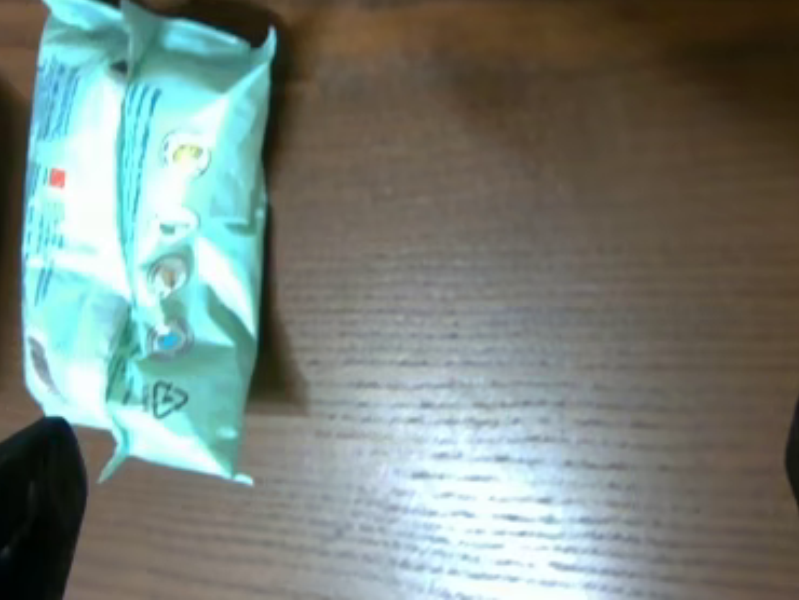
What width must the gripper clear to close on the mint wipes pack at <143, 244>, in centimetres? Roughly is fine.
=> 7 cm
